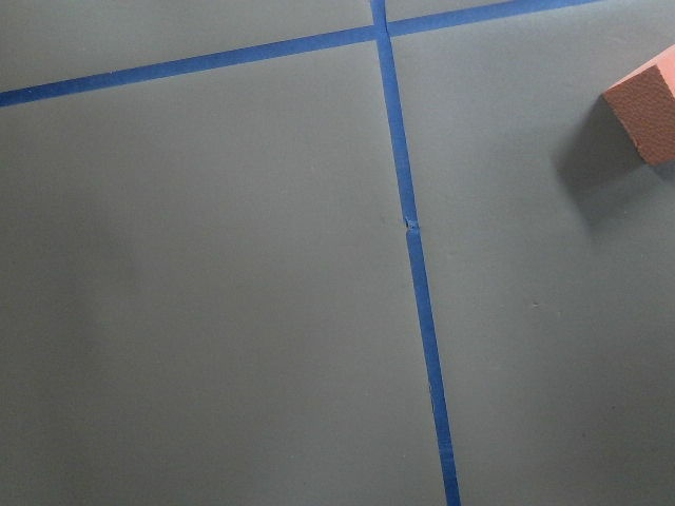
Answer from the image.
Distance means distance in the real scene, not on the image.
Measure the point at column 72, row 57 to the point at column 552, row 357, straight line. 39.7cm
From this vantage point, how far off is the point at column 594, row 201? 33.8cm
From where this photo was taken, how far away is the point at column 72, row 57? 34.0cm
